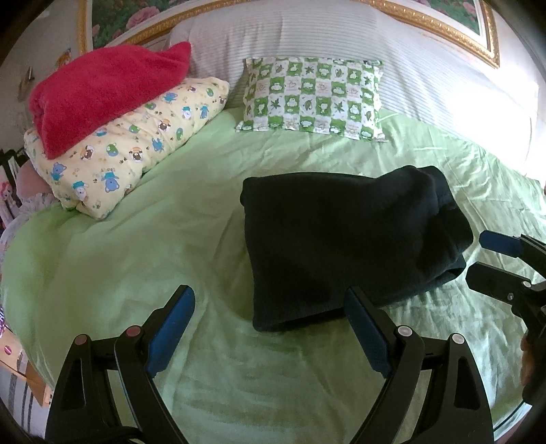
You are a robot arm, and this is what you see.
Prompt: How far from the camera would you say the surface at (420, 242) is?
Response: 15.9 centimeters, roughly.

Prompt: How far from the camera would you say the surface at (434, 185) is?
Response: 17.0 centimeters, roughly.

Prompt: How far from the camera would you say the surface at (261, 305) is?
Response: 13.7 centimeters, roughly.

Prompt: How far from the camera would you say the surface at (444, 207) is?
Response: 16.6 centimeters, roughly.

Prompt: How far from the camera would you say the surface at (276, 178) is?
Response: 20.9 centimeters, roughly.

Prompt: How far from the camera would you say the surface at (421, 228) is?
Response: 16.3 centimeters, roughly.

